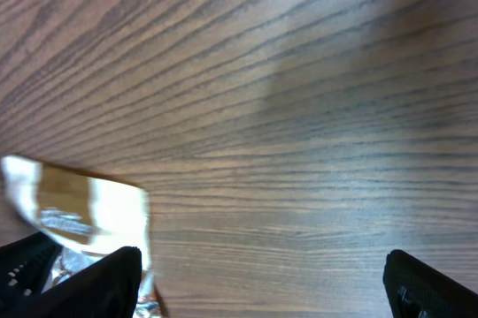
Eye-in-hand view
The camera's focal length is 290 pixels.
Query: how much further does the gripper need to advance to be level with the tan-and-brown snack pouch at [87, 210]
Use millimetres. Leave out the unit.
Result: 169
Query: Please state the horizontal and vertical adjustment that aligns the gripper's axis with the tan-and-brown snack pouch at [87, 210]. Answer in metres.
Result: left by 0.183, then down by 0.099
